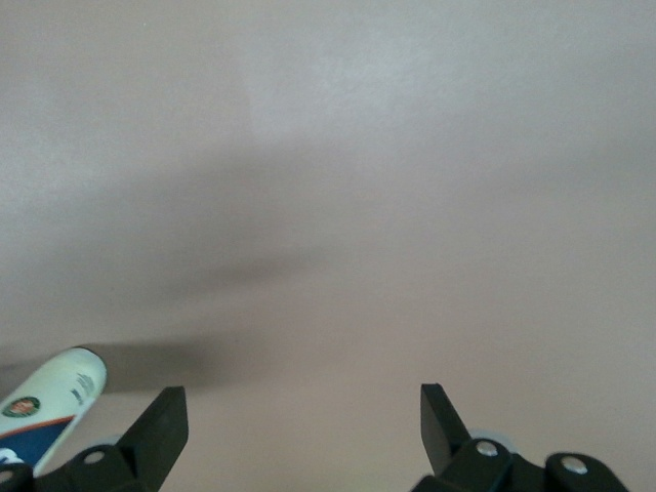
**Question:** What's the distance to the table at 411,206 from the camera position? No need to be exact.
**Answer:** 47 cm

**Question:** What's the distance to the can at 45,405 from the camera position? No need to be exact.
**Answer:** 40 cm

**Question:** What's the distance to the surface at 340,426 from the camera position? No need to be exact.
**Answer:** 56 cm

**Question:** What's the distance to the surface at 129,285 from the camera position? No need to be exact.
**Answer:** 48 cm

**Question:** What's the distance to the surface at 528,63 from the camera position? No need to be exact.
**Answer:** 43 cm

